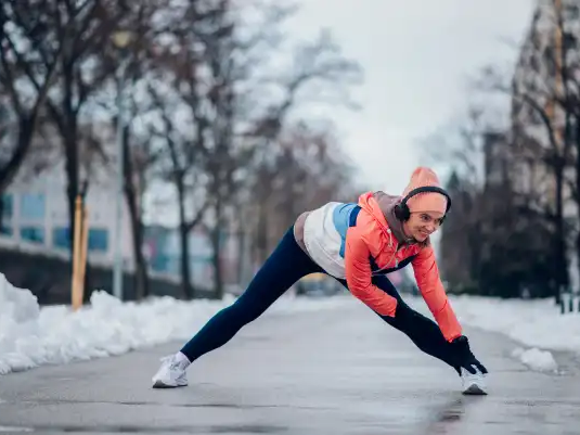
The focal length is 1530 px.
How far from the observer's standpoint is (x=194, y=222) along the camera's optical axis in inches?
1907

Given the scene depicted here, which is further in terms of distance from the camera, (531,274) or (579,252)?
(531,274)

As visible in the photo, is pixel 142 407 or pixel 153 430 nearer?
pixel 153 430

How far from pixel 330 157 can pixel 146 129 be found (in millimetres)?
33310

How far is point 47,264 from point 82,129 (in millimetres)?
14016

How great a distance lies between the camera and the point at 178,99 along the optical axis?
44.4 metres

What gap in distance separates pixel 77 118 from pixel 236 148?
14444 mm

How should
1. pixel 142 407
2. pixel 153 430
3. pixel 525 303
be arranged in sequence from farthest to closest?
pixel 525 303, pixel 142 407, pixel 153 430

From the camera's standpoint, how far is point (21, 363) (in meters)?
12.4

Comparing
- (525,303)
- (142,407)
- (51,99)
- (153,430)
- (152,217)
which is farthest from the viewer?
(152,217)

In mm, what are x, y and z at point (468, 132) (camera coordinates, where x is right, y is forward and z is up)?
(7959, 68183, 3763)

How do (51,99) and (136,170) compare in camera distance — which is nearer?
(51,99)

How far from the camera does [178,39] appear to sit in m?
35.5

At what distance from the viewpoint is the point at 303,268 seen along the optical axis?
9.38m

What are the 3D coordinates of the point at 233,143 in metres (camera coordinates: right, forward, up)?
(-1.80, 48.99, 2.36)

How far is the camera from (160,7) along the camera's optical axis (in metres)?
32.4

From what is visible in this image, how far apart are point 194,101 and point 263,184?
41.8ft

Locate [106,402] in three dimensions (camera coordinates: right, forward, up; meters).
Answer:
(-1.07, 8.93, -1.08)

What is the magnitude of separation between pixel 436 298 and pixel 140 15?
23848 millimetres

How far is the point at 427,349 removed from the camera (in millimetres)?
9733

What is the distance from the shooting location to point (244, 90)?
46.8 meters

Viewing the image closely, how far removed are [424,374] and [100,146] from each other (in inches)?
1137

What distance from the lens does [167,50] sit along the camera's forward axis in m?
36.5
